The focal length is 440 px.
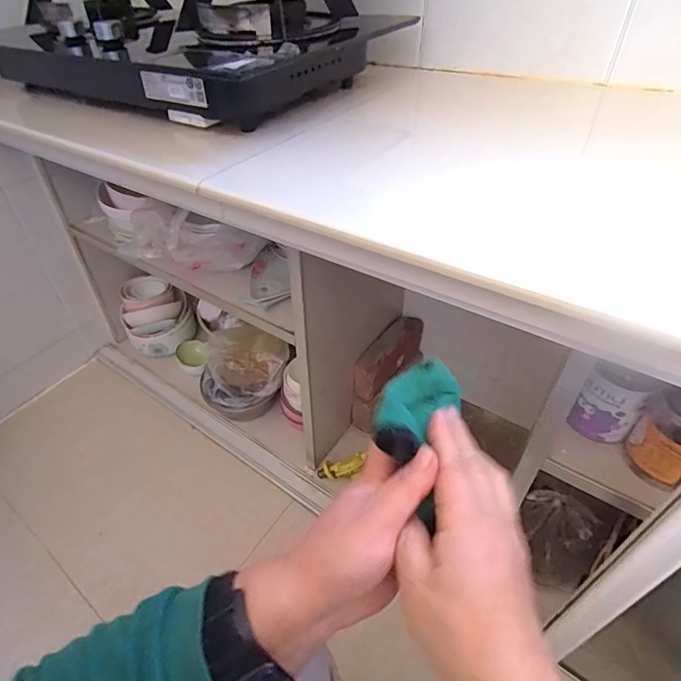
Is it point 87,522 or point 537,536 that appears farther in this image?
point 87,522

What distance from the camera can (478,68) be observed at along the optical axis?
0.711m

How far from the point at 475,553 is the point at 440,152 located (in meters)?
0.682

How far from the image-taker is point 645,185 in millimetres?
708

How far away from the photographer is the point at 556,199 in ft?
2.512

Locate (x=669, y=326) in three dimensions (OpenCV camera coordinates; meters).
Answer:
(0.548, -0.027, 0.792)

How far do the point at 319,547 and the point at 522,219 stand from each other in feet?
2.328

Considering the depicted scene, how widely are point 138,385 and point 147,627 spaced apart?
1.009 metres

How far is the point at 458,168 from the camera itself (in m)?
0.774

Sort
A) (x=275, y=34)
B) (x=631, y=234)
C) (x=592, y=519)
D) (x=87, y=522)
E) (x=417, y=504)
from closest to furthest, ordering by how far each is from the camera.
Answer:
(x=417, y=504) → (x=275, y=34) → (x=631, y=234) → (x=592, y=519) → (x=87, y=522)

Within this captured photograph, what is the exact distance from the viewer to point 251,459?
1.067 m

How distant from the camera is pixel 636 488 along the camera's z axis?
0.587 meters

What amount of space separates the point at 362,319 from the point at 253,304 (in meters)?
0.292

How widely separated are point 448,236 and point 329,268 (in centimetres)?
24.4

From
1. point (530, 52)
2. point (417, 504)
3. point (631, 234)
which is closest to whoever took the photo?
point (417, 504)

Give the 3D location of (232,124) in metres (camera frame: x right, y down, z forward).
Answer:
(-0.146, -0.289, 0.564)

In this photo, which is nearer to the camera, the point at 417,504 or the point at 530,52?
the point at 417,504

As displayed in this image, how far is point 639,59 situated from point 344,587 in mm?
757

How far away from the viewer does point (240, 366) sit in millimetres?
1002

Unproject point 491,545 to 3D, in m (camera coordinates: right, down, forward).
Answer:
(0.077, 0.105, 0.245)

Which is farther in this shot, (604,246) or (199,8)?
(604,246)

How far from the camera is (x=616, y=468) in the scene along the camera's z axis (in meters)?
0.599

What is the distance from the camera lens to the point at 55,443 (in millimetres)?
1020
